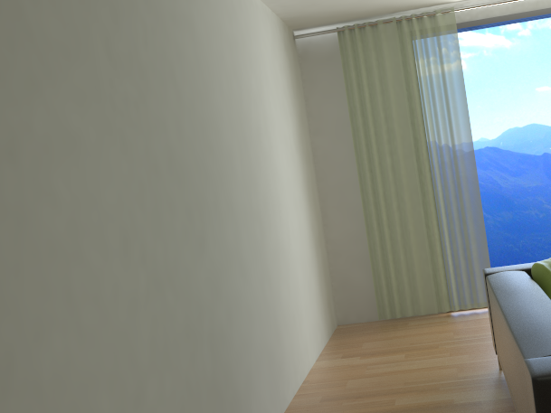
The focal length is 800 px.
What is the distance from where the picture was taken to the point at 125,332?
264cm

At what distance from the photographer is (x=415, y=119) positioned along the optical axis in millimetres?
6804

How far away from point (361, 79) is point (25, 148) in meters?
5.00

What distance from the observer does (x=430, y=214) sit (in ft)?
22.3

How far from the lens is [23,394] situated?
200 centimetres

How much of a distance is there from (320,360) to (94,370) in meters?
3.65

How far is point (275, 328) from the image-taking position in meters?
4.74

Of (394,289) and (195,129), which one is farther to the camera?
(394,289)

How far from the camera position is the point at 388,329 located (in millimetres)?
6618

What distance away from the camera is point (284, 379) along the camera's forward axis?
4.79m

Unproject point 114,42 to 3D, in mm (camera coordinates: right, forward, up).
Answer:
(-571, 2897, 586)

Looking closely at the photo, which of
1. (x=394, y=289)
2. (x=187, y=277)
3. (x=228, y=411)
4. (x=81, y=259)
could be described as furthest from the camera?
(x=394, y=289)

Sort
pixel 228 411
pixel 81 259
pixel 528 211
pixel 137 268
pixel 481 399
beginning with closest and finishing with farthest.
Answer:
pixel 81 259, pixel 137 268, pixel 228 411, pixel 481 399, pixel 528 211

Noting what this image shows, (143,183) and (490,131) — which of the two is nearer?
(143,183)

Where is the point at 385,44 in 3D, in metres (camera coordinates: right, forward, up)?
(0.95, 6.81, 1.39)

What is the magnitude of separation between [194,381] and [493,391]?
1.96 meters

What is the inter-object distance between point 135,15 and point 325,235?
4.24m

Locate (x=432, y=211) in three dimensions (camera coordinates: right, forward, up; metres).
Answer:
(1.34, 6.80, -0.05)

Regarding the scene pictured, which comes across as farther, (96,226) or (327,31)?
(327,31)

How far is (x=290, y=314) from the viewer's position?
523 centimetres

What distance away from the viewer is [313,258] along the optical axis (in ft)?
21.0

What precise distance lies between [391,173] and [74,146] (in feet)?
15.4

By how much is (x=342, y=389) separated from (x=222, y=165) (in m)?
1.74
